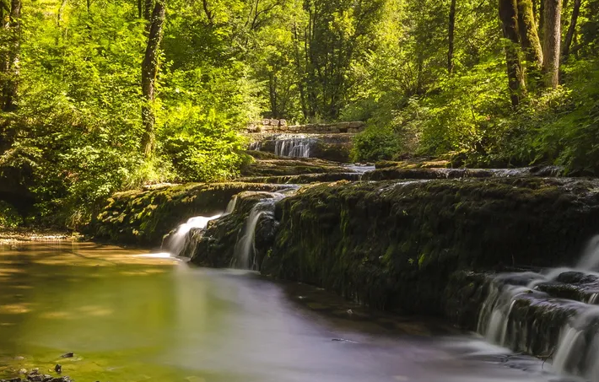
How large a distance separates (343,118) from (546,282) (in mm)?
33632

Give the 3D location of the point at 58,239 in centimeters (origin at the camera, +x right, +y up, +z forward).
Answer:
(-676, -138, 1526)

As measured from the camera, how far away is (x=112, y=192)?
645 inches

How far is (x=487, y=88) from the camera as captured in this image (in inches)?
546

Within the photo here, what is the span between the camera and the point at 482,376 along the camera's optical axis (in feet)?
15.8

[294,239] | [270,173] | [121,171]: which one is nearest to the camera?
[294,239]

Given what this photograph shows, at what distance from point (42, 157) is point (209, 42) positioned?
32.7 feet

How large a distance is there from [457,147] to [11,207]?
13.4m

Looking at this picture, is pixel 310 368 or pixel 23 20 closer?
pixel 310 368

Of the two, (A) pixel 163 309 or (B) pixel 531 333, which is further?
(A) pixel 163 309

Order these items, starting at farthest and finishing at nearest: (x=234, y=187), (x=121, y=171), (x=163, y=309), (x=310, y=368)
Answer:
(x=121, y=171)
(x=234, y=187)
(x=163, y=309)
(x=310, y=368)

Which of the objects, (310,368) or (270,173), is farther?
(270,173)

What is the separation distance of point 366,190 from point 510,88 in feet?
23.4

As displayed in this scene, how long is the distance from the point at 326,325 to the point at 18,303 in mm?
4106

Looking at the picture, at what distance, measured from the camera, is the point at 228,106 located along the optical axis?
21.2 metres

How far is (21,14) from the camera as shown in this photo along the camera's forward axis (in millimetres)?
20044

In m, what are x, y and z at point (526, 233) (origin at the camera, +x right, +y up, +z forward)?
(2.67, -0.52, 6.68)

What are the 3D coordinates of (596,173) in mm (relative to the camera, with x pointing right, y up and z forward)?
(4741, 253, 9228)

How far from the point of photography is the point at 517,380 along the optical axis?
466 cm

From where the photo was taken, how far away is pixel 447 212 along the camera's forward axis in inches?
285

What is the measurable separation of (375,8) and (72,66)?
3156cm

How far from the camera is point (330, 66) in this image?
46191 millimetres

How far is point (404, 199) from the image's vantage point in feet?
26.0
